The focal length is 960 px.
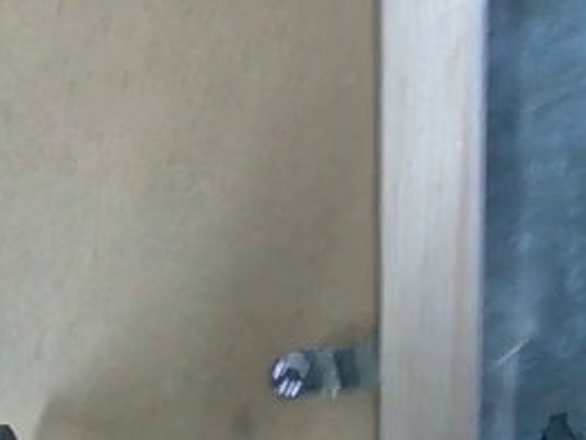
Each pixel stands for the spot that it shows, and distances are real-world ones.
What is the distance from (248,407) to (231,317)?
0.016 m

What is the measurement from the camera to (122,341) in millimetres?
167

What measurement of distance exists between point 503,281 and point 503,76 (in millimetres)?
34

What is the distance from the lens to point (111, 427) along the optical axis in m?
0.167

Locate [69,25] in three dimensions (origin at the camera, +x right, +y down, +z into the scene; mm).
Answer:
(-38, -33, 168)

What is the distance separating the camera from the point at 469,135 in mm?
159

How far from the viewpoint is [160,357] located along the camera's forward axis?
0.166 metres

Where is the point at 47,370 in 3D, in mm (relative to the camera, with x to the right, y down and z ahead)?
(-44, 27, 168)

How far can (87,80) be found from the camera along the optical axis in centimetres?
16.8

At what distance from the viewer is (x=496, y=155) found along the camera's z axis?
16.1 centimetres

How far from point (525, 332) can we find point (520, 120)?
3.5 centimetres

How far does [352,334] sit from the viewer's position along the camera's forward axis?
16.3 cm

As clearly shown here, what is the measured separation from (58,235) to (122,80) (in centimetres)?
2.9

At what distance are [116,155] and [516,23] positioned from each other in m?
0.070

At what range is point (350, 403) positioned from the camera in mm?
163

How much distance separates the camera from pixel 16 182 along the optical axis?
0.555 feet

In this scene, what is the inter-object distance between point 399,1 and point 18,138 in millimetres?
69

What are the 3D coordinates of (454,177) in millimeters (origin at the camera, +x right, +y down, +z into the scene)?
(26, -6, 159)
